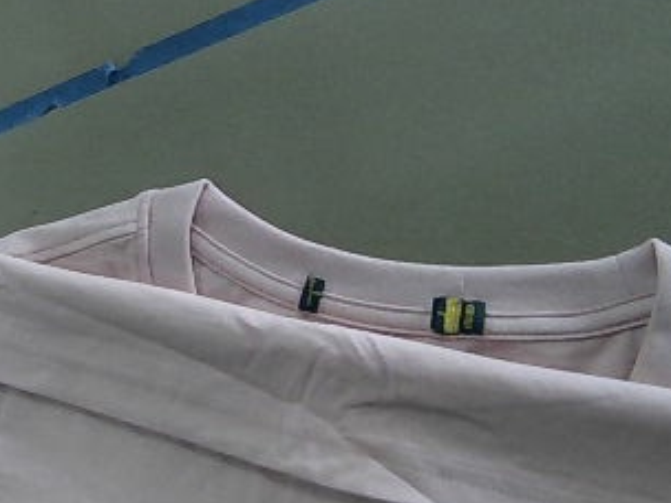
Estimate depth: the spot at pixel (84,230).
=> The spot at pixel (84,230) is at a depth of 14.9 inches.
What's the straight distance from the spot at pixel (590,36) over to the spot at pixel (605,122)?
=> The 3D distance between the spot at pixel (590,36) and the spot at pixel (605,122) comes to 1.2 inches.
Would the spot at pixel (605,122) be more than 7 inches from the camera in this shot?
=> Yep.
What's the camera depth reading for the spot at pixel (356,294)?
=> The camera is separated from the spot at pixel (356,294) by 14.0 inches.
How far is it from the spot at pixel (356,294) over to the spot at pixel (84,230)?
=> In the real scene, the spot at pixel (356,294) and the spot at pixel (84,230) are separated by 4.2 inches, point to point.
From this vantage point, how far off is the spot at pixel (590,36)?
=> In this image, the depth of the spot at pixel (590,36) is roughly 13.8 inches.
